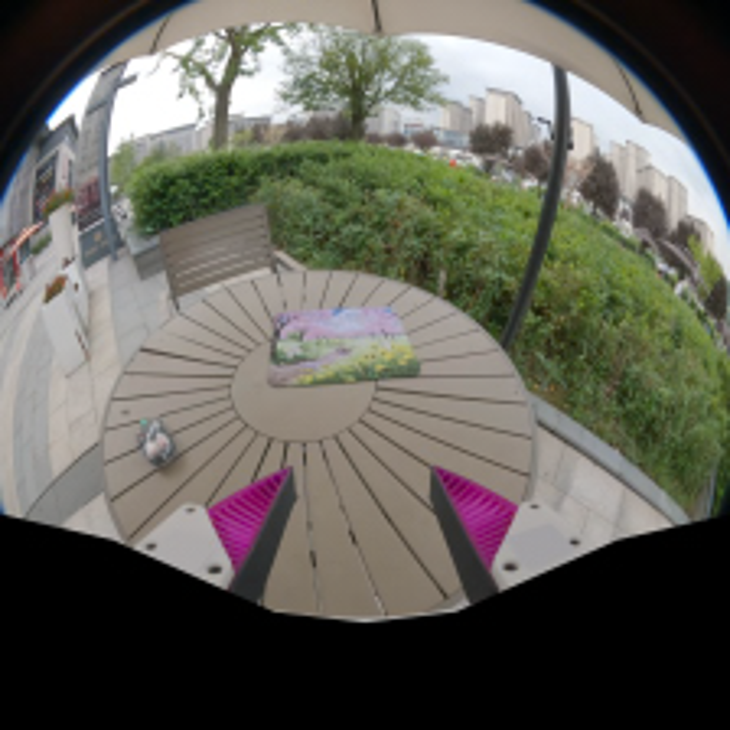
Q: Is the spot at (161,470) less than 73 cm from the camera? Write 1 for yes and 0 for no.
A: 1
Q: Find the depth of the dark pole at (542,223). (in centimeters) Number only.
A: 68.7
Q: Locate a round wooden table and estimate the distance from the camera (centimeters).
A: (408,408), 44.6 cm
Q: In this photo, does the spot at (141,255) lie less than 100 cm from the point the shot was taken from? Write 1 for yes and 0 for no.
A: 0
